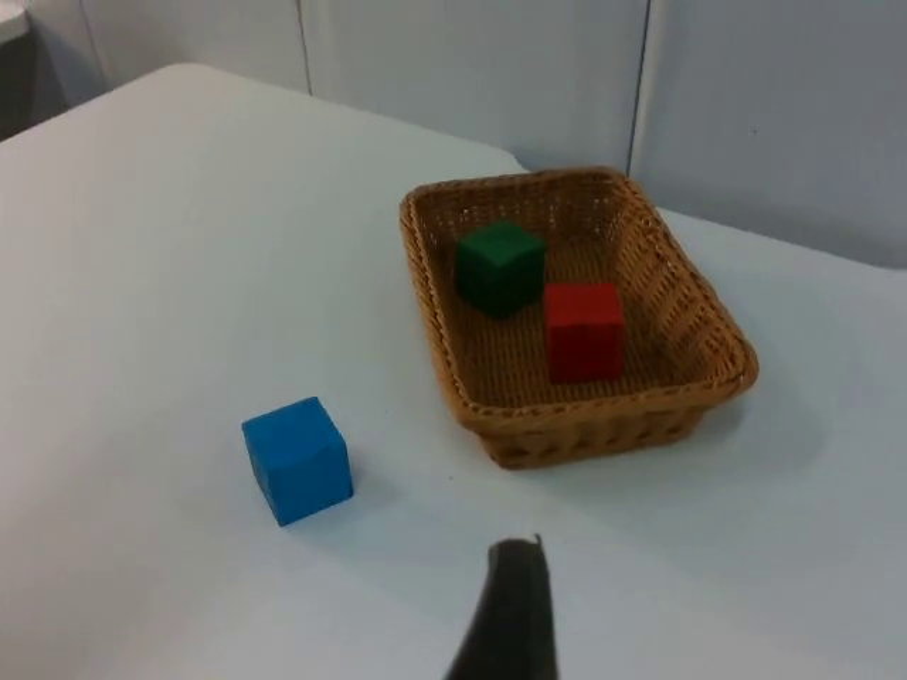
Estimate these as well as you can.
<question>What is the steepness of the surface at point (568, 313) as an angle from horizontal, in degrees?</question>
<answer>1</answer>
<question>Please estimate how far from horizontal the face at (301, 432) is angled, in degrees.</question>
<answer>0</answer>
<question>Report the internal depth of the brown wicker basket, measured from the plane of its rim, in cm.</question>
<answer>6</answer>
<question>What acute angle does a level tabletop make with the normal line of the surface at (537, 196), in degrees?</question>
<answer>18</answer>
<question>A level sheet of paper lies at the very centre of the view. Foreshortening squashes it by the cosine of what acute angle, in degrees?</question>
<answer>51</answer>
